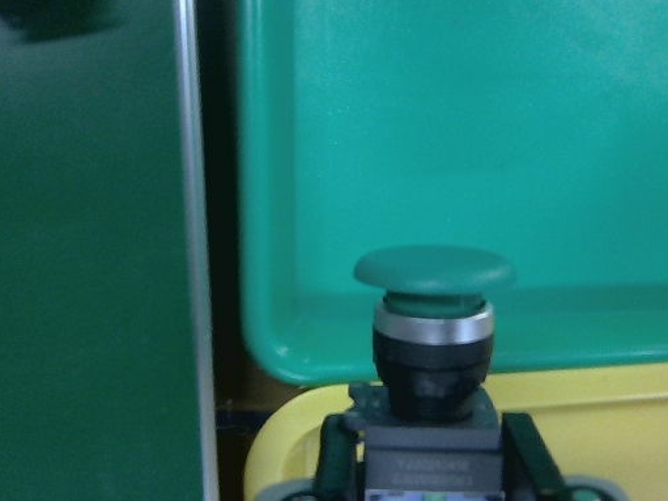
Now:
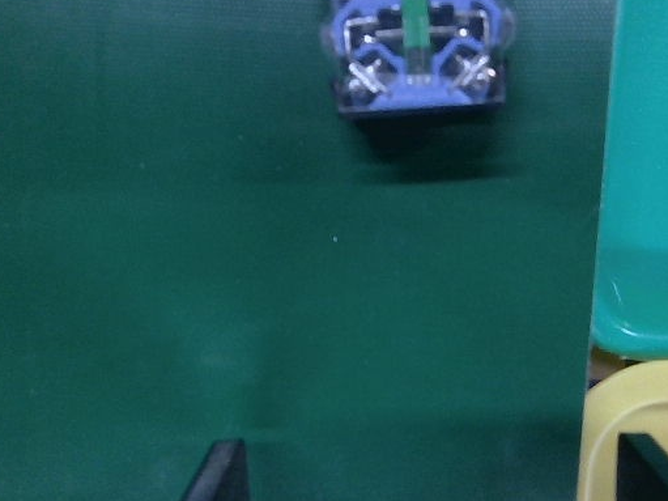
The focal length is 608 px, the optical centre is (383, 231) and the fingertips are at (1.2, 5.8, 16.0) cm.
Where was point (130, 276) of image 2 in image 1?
out of view
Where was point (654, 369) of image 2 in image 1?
[321, 393]
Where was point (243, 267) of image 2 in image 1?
out of view
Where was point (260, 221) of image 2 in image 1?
out of view
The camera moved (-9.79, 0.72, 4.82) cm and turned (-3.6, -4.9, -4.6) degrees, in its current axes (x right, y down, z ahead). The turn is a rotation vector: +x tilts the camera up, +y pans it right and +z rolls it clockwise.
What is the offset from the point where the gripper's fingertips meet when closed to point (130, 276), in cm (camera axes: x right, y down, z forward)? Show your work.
Same point in image 1: out of view, so can't triangulate
Depth by eye ~ 14.1 cm
Right of the camera = (x - centre x) * depth / focal length = (130 - 383) * 14.1 / 608 = -5.9 cm
Down from the camera = (y - centre y) * depth / focal length = (276 - 231) * 14.1 / 608 = 1.0 cm
From the fingertips = (right, down, depth) - fingertips = (-5.9, 1.0, 14.1) - (1.2, 5.8, 16.0) = (-7.1, -4.8, -1.9) cm
Would the fingertips close on that exact spot? no
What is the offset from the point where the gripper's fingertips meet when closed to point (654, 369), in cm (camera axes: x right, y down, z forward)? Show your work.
Same point in image 1: (321, 393)
Lens distortion: small
Corrected for the turn = (321, 393) rotated by (3.6, 4.9, 4.6) degrees = (363, 349)
Shift in x = 363 - 654 = -291 px
Pixels from centre = 363 - 383 = -20 px
Depth = (focal length * move right - pixels from centre * move ahead) / shift = (608 * (-9.79) - (-20) * 4.82) / (-291) = (-5952.32 - (-96.4)) / (-291) = -5855.92 / (-291) = 20.1 cm
Right of the camera = (x - centre x) * depth / focal length = (654 - 383) * 20.1 / 608 = 9.0 cm
Down from the camera = (y - centre y) * depth / focal length = (369 - 231) * 20.1 / 608 = 4.6 cm
From the fingertips = (right, down, depth) - fingertips = (9.0, 4.6, 20.1) - (1.2, 5.8, 16.0) = (7.8, -1.2, 4.1) cm
Would the fingertips close on that exact spot? no
